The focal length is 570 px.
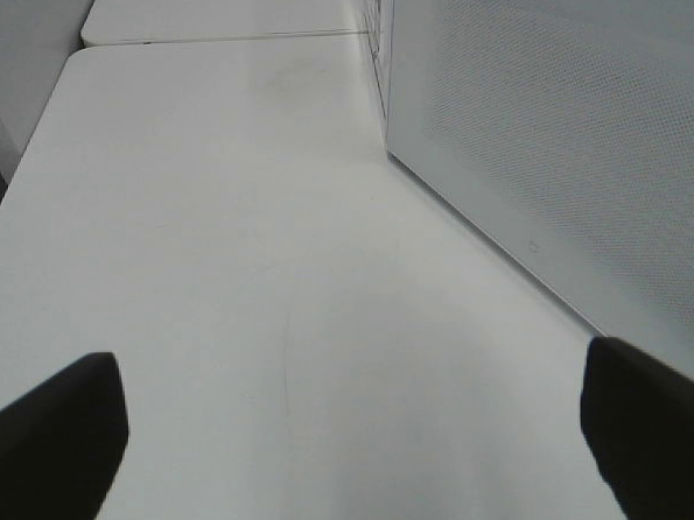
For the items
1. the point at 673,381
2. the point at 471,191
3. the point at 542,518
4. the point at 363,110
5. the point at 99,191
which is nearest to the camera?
the point at 673,381

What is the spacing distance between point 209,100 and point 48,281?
26.6 centimetres

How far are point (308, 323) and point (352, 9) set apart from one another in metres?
0.498

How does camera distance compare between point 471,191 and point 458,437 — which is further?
point 471,191

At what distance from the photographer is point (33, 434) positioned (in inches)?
3.54

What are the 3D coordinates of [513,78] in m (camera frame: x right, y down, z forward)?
(0.109, -0.119, 0.373)

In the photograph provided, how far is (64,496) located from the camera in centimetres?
9.9

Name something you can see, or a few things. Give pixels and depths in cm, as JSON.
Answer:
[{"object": "microwave door", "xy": [559, 127], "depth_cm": 36.0}]

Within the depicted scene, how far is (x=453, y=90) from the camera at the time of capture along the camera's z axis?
0.430 metres

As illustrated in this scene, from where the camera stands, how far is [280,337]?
43.6 cm

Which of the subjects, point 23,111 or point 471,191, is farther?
point 23,111

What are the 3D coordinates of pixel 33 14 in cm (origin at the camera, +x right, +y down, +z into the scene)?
(-33.5, -26.2, 60.8)

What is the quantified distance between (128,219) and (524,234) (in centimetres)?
34.1

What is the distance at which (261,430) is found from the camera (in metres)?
0.391

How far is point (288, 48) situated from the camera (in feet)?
2.295

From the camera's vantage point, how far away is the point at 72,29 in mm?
715

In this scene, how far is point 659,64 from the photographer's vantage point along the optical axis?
286 millimetres

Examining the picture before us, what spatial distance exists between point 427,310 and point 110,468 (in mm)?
351
